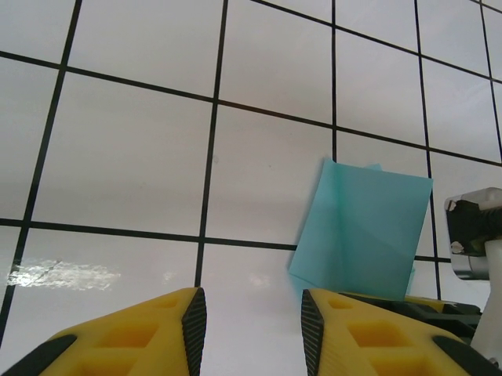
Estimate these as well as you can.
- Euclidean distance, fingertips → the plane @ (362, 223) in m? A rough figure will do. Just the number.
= 0.16
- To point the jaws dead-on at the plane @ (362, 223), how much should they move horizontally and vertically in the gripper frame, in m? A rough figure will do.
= right: 0.08, down: 0.05
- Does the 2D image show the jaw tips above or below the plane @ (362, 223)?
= below
